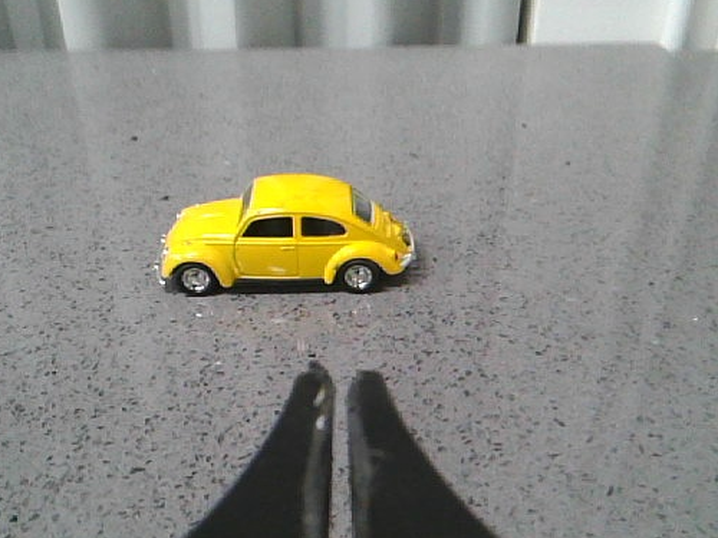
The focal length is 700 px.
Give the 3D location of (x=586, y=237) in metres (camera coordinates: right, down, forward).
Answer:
(0.108, -0.015, 0.340)

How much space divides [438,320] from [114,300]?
0.445 ft

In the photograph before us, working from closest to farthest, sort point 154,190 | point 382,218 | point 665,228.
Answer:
point 382,218, point 665,228, point 154,190

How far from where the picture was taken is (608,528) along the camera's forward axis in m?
0.21

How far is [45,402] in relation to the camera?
244 millimetres

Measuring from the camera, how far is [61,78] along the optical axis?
0.55 metres

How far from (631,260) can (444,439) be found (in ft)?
0.47

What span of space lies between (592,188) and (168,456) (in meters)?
0.27

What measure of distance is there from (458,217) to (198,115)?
8.47 inches

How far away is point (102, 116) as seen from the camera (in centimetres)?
47.2

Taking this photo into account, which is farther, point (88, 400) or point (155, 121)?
point (155, 121)

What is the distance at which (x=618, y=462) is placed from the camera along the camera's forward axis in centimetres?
22.6

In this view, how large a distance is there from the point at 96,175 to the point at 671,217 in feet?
1.01

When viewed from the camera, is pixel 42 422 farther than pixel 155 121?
No

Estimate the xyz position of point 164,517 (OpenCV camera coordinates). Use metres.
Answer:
(-0.056, 0.072, 0.207)

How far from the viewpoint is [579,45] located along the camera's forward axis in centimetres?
62.1

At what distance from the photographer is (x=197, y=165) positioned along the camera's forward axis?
40.8cm

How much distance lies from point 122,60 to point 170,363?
406 millimetres

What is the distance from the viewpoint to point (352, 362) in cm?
26.4

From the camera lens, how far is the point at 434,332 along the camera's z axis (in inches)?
10.98

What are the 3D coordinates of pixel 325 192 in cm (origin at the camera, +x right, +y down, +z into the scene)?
(-1.4, -3.2, 29.7)

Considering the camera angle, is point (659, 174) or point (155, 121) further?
point (155, 121)

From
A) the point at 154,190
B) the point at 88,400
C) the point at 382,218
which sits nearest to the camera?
the point at 88,400
